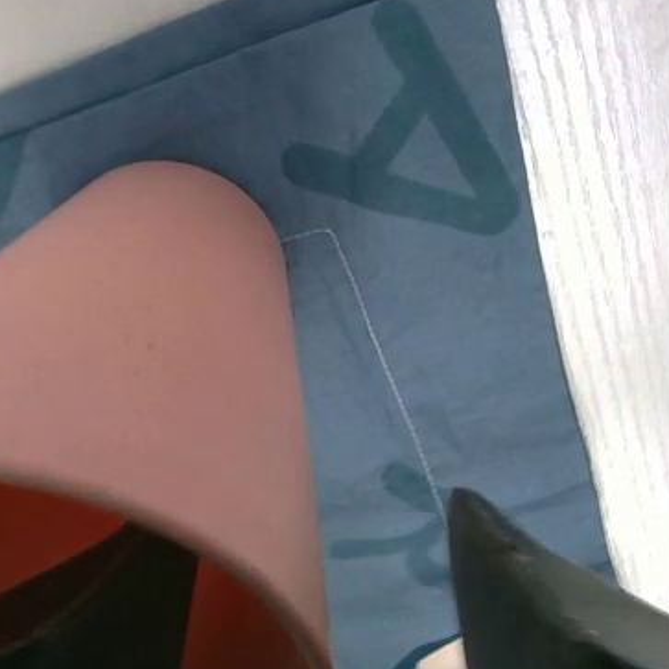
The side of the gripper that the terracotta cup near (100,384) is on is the left.
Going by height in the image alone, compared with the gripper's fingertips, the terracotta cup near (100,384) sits higher.
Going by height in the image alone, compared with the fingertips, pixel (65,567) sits lower.
